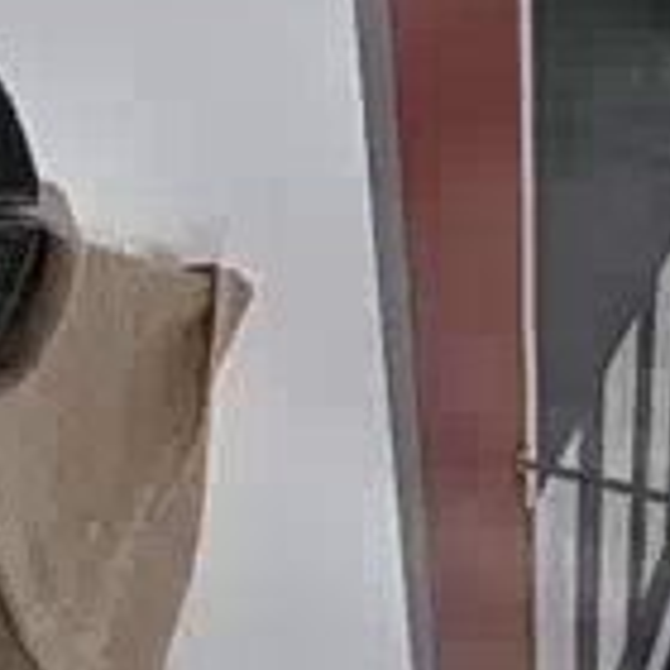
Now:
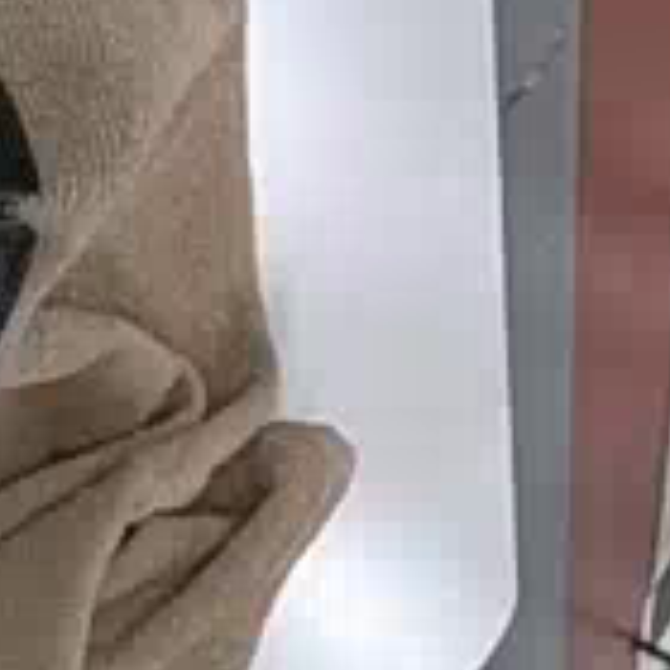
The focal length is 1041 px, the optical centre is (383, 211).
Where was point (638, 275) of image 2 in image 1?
[486, 525]
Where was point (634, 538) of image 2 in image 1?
out of view
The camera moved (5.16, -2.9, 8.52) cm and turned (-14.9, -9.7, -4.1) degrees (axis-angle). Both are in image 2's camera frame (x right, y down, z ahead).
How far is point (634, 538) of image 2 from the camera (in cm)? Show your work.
Same point in image 1: out of view, so can't triangulate
Depth ≈ 455.7 cm
